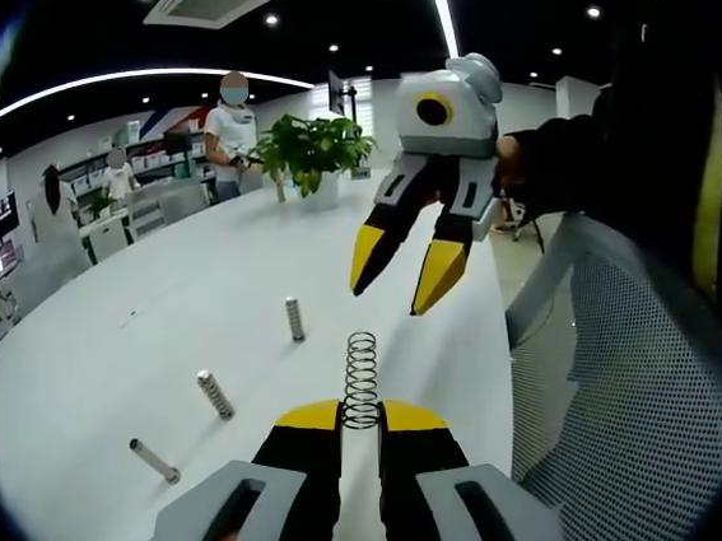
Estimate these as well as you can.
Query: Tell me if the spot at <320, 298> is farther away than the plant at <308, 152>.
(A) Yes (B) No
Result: (B) No
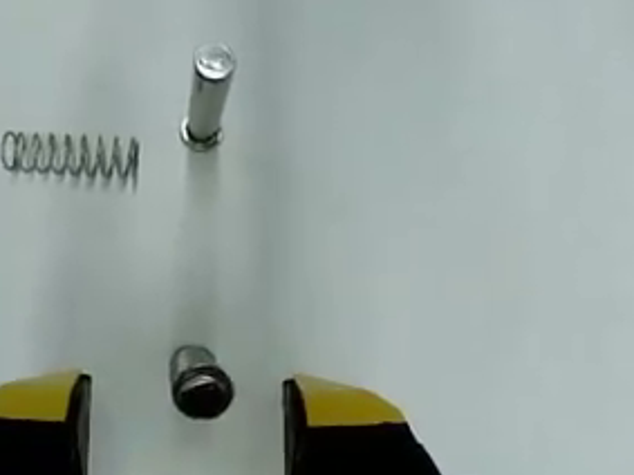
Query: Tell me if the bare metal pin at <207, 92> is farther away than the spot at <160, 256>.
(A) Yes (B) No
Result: (B) No
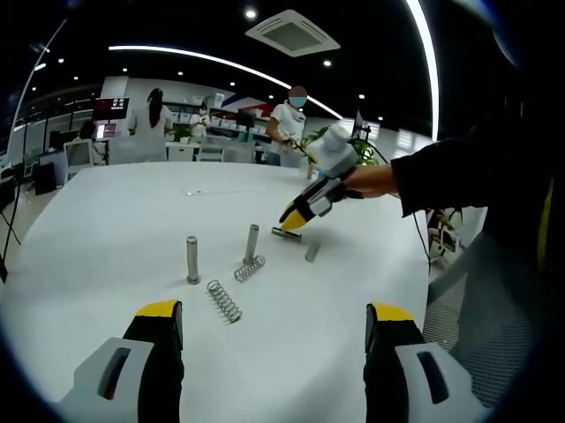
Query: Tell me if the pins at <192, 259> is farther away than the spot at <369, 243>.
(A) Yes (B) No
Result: (B) No
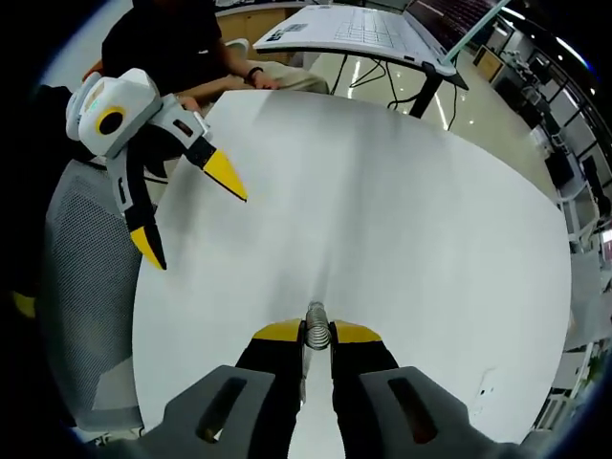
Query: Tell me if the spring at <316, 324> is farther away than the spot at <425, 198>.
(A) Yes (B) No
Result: (B) No
